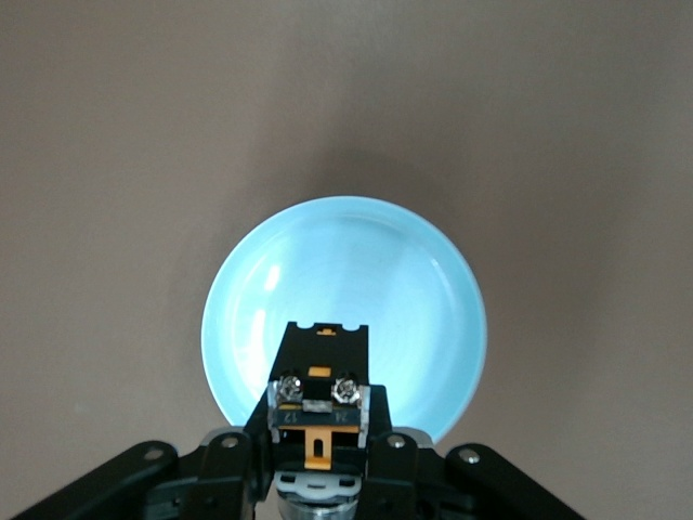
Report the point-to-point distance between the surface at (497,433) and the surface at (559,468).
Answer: 5.6 centimeters
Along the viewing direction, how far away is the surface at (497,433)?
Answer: 30.5 centimeters
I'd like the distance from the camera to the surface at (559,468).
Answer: 31.0 centimeters
